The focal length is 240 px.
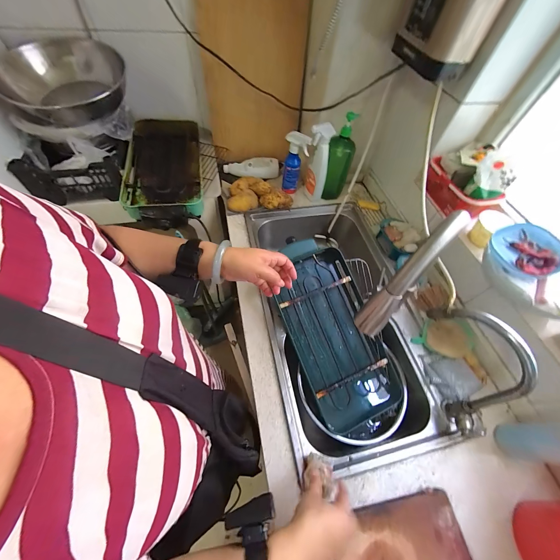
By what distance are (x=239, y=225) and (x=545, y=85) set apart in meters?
0.850

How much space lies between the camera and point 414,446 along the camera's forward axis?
1.699 feet

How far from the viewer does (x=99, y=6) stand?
744 millimetres

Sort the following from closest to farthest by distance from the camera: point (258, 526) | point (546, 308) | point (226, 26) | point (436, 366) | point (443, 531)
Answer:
point (258, 526) → point (443, 531) → point (546, 308) → point (436, 366) → point (226, 26)

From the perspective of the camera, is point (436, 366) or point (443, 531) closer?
point (443, 531)

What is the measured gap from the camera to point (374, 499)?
18.29 inches

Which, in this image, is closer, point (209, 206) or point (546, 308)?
point (546, 308)

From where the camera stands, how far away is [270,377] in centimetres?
57.2

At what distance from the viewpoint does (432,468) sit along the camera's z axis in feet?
1.633

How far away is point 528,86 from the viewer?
574mm

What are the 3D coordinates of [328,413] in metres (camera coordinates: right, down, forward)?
(0.122, 0.338, 0.611)

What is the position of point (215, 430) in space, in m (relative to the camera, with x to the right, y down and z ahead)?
(-0.111, 0.259, 0.413)

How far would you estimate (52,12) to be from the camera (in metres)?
0.667

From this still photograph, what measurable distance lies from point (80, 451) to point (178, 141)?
98.4 cm

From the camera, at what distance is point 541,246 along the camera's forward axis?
0.547m

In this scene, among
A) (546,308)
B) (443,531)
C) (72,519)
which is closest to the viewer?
(72,519)

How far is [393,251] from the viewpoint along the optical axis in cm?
80.4

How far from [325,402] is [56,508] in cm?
55.6

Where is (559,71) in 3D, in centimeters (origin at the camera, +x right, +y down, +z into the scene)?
(62.3, -46.4, 53.5)

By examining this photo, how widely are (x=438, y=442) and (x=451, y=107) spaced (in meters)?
0.819

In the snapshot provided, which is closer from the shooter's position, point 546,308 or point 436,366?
point 546,308

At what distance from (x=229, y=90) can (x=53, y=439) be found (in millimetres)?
1000
